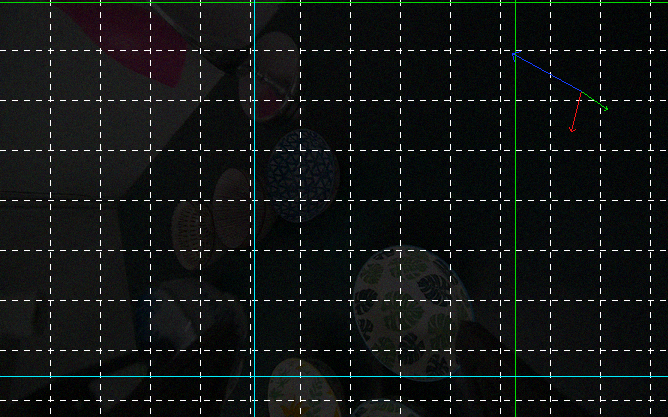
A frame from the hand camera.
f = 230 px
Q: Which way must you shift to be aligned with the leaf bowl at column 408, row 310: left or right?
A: right
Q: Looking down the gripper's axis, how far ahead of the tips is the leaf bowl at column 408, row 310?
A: 13.5 centimetres
